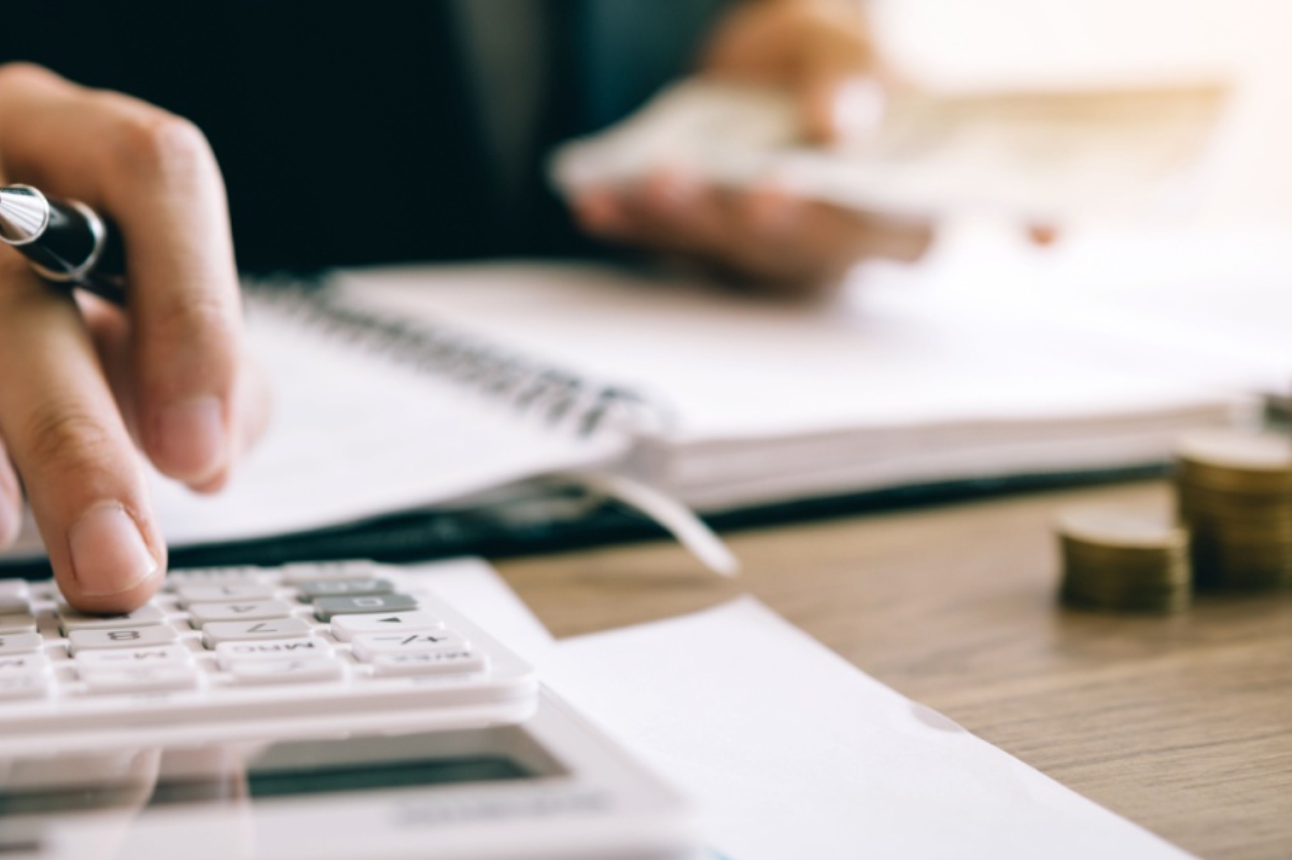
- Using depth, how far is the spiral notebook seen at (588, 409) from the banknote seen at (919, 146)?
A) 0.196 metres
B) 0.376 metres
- A)
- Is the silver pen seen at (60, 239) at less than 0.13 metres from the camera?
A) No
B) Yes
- A)
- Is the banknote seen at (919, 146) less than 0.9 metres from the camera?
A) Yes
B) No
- A)
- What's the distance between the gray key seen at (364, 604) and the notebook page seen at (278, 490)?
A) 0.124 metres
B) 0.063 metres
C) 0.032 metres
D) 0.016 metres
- B)
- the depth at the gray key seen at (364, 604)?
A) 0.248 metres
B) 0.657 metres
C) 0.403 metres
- A)
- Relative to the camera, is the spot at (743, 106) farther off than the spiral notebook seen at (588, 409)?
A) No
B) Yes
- B)
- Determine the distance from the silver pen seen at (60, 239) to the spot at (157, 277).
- 0.017 metres
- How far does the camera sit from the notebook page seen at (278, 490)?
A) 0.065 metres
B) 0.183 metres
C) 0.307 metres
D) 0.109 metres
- C)
